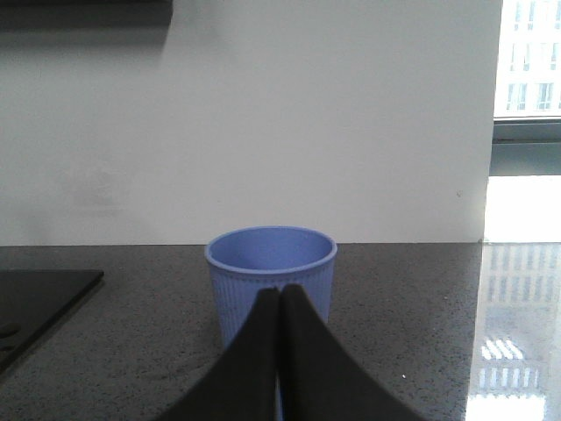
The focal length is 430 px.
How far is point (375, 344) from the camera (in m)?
0.35
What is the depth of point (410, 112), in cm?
53.8
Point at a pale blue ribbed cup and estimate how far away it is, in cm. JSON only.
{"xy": [252, 259], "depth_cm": 31.1}
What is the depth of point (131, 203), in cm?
58.5
